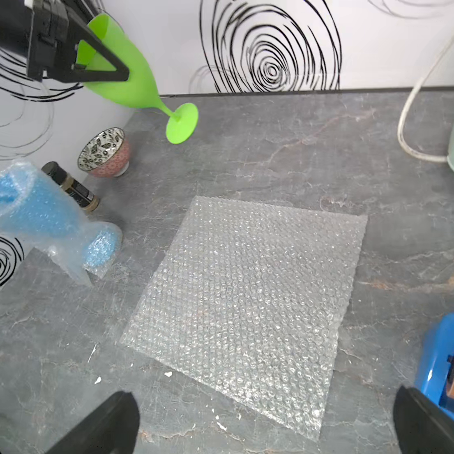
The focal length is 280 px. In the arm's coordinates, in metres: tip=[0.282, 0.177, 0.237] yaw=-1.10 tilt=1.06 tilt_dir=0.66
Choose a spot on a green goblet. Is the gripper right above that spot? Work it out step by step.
Green goblet: at (124, 92)
Spot straight below the gripper: (338, 423)
Offset right in the image ≈ -0.237 m
Offset up in the image ≈ 0.379 m
Image right, in the arm's axes = (cos(yaw), sin(yaw)) = (cos(-1.10), sin(-1.10)) = (0.454, -0.891)
Image up, in the arm's axes = (-sin(yaw), cos(yaw)) = (0.891, 0.454)
Move = offset right × image right + offset up × image up = -0.237 × (0.454, -0.891) + 0.379 × (0.891, 0.454) = (0.230, 0.383) m
New position = tip + move = (0.282, 0.177) + (0.230, 0.383) = (0.512, 0.560) m
Distance to move = √(0.230² + 0.383²) = 0.447 m
Lined up (within 0.02 m)? 0.447 ≥ 0.02, so no
